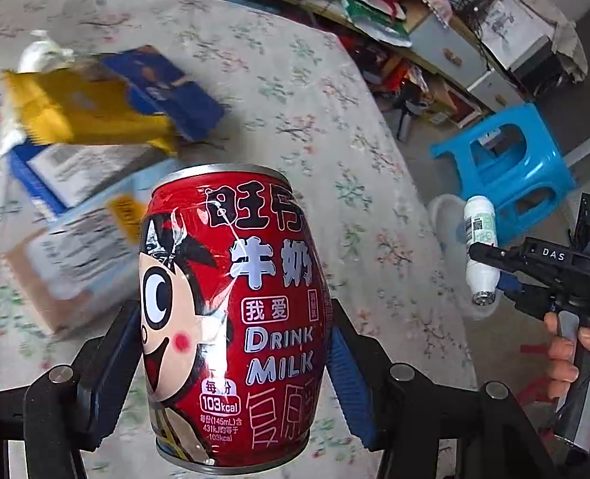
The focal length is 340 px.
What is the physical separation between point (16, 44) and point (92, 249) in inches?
8.26

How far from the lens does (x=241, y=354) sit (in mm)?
81

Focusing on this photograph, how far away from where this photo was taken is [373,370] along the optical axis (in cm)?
8.2

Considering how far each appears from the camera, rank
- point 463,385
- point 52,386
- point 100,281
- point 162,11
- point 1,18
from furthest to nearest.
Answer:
1. point 463,385
2. point 162,11
3. point 1,18
4. point 100,281
5. point 52,386

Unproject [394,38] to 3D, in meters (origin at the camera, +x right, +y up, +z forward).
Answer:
(0.331, 0.597, 0.880)

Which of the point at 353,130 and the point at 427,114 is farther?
the point at 427,114

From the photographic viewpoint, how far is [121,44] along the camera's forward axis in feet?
0.77

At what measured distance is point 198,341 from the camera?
0.08 metres

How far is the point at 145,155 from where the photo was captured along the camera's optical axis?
191 mm

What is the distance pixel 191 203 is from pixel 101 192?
0.379 ft

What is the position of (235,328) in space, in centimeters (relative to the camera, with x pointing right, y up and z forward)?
(-1.4, -2.2, 8.1)

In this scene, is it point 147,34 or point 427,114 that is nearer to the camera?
point 147,34

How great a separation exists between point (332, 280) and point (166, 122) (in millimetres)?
170

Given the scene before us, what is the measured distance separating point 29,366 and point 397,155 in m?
0.42

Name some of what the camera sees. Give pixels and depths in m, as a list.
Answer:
- stool (503,161): 1.193 m
- tabletop (272,66): 0.335 m

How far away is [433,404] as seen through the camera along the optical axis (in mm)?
70

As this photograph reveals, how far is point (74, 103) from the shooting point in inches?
4.98

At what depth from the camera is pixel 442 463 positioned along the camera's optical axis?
268 millimetres
